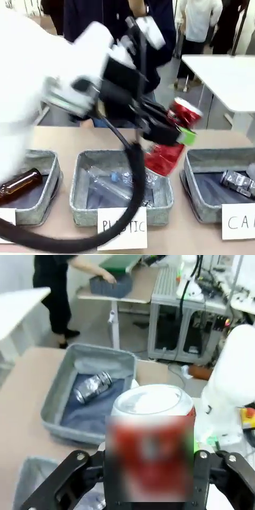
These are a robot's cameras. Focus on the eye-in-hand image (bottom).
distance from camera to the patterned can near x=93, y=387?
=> 570 millimetres
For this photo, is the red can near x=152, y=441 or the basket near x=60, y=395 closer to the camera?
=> the red can
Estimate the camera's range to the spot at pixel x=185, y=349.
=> 1826 millimetres
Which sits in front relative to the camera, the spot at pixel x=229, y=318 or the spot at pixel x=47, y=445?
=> the spot at pixel x=47, y=445
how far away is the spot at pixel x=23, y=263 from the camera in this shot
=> 1466 millimetres
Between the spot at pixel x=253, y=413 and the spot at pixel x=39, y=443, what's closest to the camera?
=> the spot at pixel x=39, y=443
